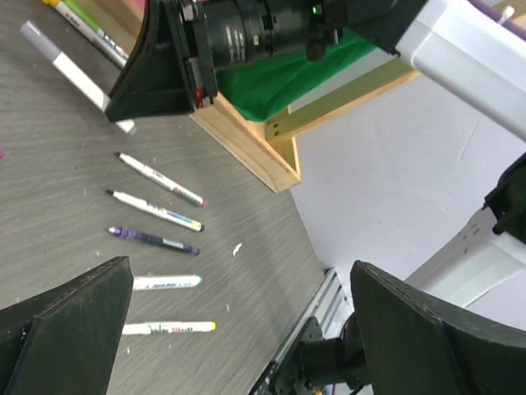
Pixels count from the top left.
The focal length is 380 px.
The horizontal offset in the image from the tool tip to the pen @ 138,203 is 4.1 inches left.
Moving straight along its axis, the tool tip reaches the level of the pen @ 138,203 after 6.6 inches.
